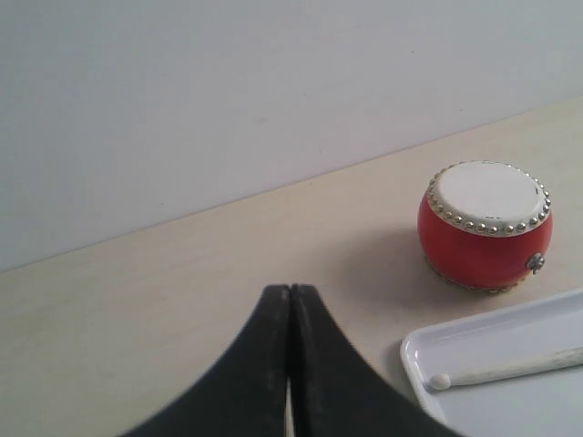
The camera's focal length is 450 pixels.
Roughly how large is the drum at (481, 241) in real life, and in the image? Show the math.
True size ≈ 14.5 cm
Edge pixels: (475, 288), (494, 162)
Size in pixels = √((494 - 475)² + (288 - 162)²) = 127 px
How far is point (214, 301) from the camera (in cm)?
55.2
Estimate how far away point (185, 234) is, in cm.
65.6
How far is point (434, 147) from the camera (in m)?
0.738
